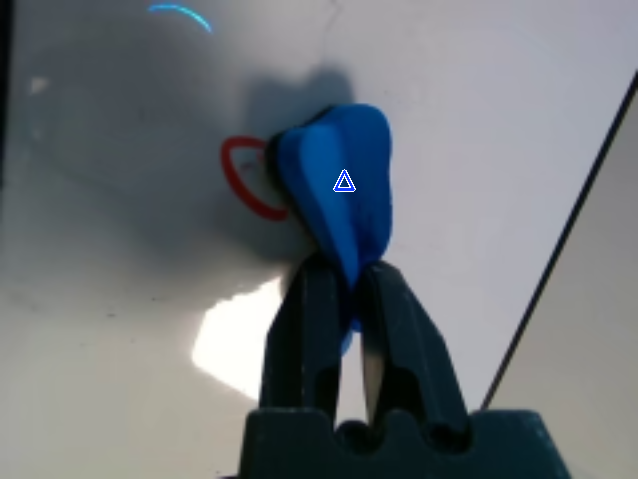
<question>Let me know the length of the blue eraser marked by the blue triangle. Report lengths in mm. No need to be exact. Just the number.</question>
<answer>42</answer>
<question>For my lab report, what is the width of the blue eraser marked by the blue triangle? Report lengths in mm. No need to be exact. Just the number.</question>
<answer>30</answer>
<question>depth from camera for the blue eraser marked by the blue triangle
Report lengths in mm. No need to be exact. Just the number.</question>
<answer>107</answer>
